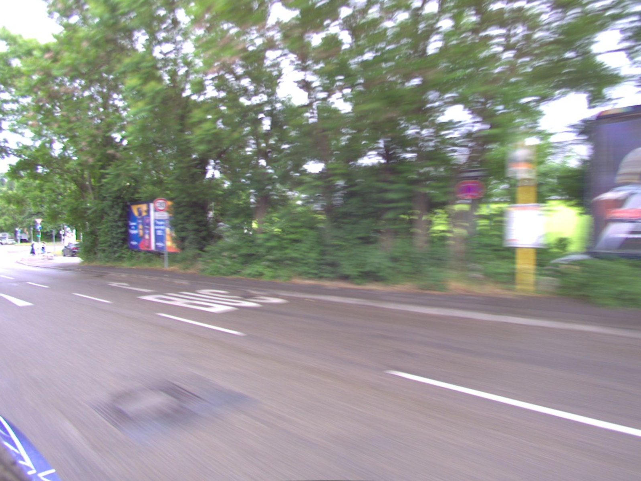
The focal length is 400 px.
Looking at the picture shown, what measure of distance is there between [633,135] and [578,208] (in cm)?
268

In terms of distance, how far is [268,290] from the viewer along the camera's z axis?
37.0ft

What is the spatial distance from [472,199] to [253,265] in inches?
315

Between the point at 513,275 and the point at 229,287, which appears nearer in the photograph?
the point at 513,275

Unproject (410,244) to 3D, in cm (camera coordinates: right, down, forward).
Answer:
(236, 10, 1041)

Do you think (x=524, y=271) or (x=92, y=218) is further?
(x=92, y=218)

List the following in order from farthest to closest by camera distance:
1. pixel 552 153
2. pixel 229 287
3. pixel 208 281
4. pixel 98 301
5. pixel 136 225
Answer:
pixel 136 225, pixel 208 281, pixel 229 287, pixel 98 301, pixel 552 153

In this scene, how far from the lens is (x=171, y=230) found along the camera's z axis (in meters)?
20.2

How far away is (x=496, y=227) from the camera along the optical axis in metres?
10.1

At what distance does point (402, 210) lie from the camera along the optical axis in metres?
10.1

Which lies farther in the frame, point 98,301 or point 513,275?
point 98,301

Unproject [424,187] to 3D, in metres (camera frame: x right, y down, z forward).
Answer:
(2.54, -1.26, 9.72)

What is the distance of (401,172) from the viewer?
37.8 ft

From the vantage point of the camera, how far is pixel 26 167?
25324mm

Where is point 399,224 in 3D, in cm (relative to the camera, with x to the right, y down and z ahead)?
(212, -42, 1065)

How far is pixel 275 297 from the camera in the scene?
10844mm

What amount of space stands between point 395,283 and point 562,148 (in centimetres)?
503

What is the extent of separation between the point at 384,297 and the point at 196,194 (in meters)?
9.96

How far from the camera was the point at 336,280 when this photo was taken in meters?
11.4

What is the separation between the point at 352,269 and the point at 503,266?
375 centimetres

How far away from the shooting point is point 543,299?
300 inches

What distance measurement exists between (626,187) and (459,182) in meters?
3.10

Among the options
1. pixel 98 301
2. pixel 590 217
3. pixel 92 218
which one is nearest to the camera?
pixel 590 217
